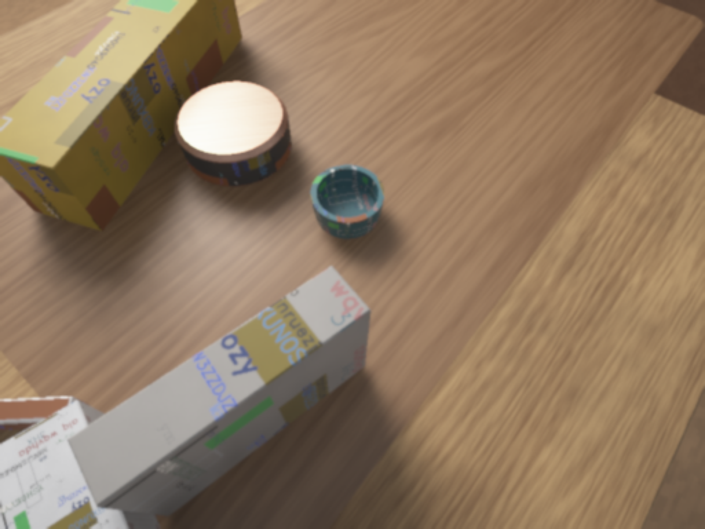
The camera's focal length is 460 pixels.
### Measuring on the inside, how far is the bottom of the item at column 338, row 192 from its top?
0.018 metres.

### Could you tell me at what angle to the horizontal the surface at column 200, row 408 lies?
0°.

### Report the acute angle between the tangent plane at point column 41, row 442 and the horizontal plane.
0°.

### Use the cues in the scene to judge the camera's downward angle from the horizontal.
59°.

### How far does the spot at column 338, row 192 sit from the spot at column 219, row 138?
0.094 metres.

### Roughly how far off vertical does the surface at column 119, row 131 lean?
0°.

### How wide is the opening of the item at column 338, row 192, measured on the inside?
0.044 metres.

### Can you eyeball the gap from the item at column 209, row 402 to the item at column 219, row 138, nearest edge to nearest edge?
0.134 metres.

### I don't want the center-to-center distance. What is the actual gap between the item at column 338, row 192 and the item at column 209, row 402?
0.068 metres.

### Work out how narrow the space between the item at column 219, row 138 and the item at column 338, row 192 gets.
0.040 metres.

